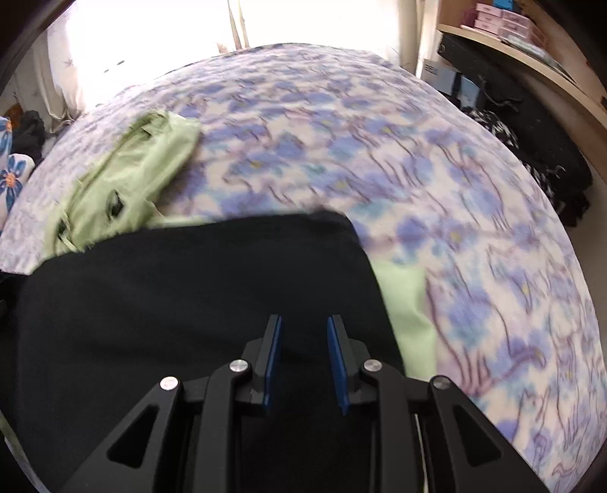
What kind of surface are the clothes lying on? A bed with a floral cover
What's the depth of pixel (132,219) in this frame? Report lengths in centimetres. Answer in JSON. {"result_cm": 17.4}
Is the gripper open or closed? The gripper is open, with a gap between its two fingers.
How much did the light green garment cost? The photo can't show what the light green garment cost.
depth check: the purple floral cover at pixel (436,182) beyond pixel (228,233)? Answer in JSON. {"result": true}
